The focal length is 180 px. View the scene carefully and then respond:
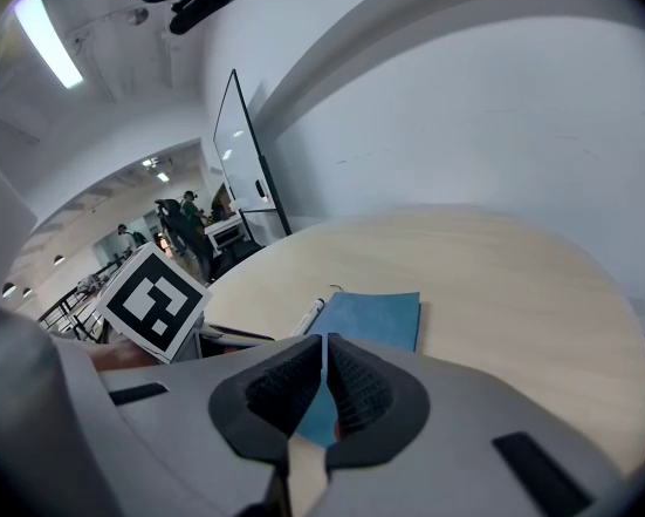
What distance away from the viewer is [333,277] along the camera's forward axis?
39.0 cm

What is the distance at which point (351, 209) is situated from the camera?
1015 mm

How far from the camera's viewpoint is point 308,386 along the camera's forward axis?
88 millimetres

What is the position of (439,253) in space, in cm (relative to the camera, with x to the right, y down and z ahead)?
(24.9, -0.7, 33.5)

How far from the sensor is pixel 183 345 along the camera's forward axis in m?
0.107

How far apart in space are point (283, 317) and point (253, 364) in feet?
0.865

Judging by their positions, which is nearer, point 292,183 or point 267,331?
point 267,331

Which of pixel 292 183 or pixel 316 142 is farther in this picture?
pixel 292 183

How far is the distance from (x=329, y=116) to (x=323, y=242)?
0.717 metres

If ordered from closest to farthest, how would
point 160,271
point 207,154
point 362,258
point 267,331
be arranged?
point 160,271, point 267,331, point 362,258, point 207,154

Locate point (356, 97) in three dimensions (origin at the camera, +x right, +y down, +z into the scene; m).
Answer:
(0.153, -0.721, 0.611)

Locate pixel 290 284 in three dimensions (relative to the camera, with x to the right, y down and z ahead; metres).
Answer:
(-0.076, 0.062, 0.419)

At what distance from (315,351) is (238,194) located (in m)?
1.940

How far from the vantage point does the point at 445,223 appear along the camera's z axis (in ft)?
1.453

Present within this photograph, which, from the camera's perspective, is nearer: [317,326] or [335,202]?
[317,326]

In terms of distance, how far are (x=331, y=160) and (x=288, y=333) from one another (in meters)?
0.954

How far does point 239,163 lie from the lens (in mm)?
1227

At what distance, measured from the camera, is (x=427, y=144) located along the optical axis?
1.713 feet

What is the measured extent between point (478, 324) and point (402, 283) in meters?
0.142

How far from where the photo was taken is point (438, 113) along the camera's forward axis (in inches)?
16.83

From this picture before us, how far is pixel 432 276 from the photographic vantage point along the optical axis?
0.944 feet

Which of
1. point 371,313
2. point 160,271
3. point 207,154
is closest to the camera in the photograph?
point 160,271

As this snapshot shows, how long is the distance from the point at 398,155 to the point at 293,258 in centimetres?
60.0
